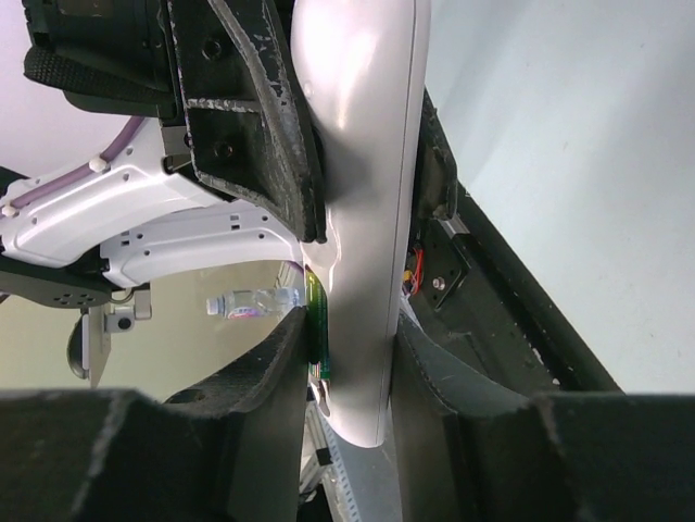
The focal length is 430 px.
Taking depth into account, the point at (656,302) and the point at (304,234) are 287 millimeters apart.
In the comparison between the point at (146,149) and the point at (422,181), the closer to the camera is the point at (422,181).
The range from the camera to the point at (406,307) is 529 millimeters.
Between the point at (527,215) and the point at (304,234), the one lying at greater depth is the point at (527,215).
